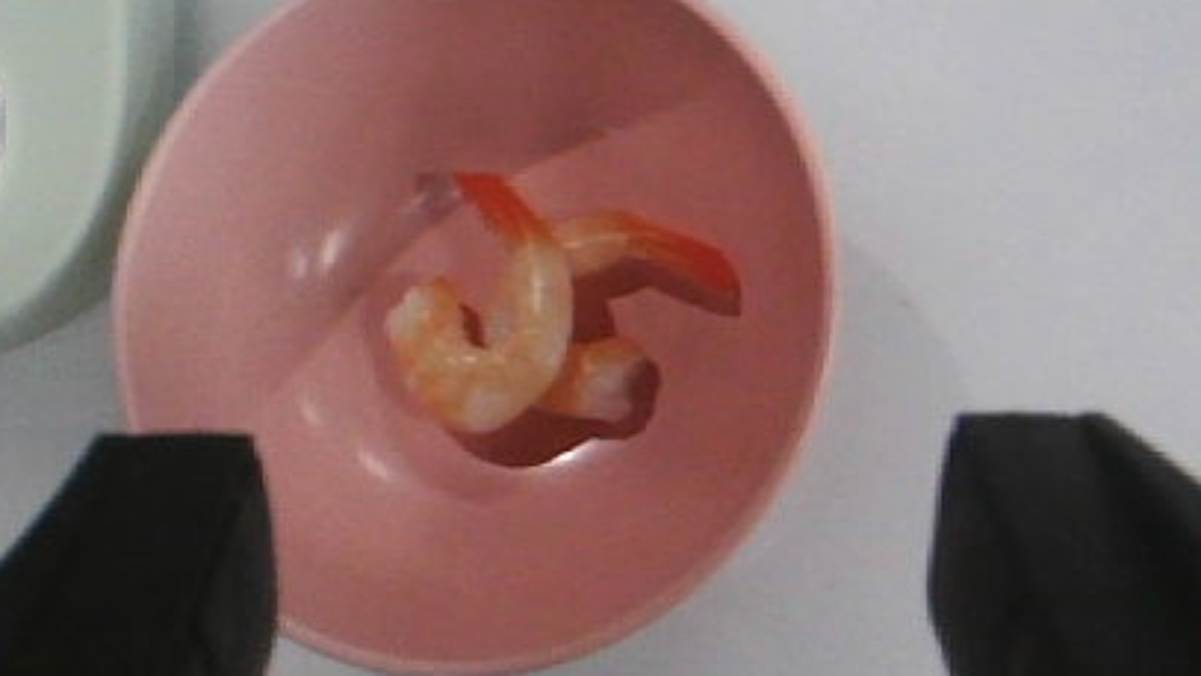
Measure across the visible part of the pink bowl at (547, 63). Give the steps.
Real size ≈ 13.0 cm
Edges: (275, 17), (700, 581)
Size in pixels = √((700 − 275)² + (581 − 17)²) = 706 px
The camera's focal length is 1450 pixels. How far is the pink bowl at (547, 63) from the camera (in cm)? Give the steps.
Distance = focal length × real size / size in pixels = 1450 × 13.0 / 706 = 26.7 cm
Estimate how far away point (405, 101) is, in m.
0.298
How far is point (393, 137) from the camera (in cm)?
30.2
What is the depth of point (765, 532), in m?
0.295
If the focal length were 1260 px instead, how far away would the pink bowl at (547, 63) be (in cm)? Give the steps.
Distance = focal length × real size / size in pixels = 1260 × 13.0 / 706 = 23.2 cm
